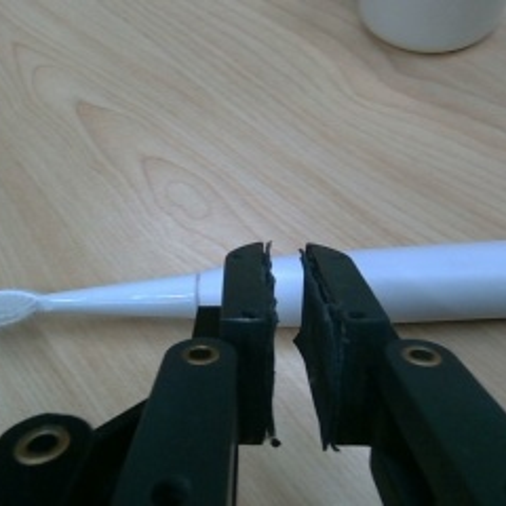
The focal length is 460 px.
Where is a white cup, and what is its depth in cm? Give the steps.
Position in the image: (422, 26)
Endpoints: (367, 26), (494, 26)
Size in the image = 494 − 367 = 127 px
True size ≈ 5.8 cm
Depth = focal length × true size ÷ size in the image = 460 × 5.8 ÷ 127 = 21.0 cm
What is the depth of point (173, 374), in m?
0.066
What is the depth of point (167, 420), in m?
0.057
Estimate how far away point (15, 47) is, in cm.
26.0
